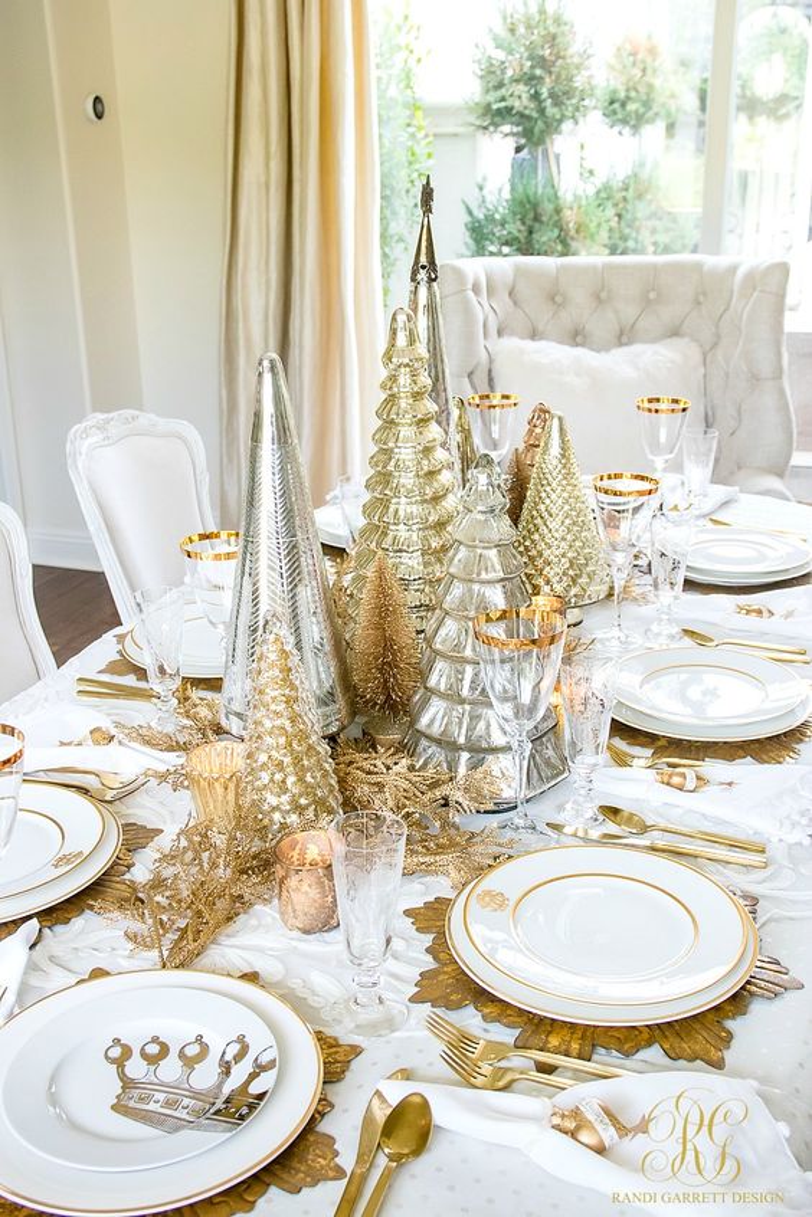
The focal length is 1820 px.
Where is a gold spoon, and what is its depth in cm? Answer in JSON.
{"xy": [673, 829], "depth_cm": 178.7}
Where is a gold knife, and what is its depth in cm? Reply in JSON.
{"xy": [660, 846], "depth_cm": 174.9}
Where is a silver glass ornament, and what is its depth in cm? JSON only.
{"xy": [281, 568], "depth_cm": 187.6}
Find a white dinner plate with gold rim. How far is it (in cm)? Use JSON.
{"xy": [602, 935], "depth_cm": 159.6}
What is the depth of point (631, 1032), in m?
1.493
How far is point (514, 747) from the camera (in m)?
1.770
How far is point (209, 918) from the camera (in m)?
1.628
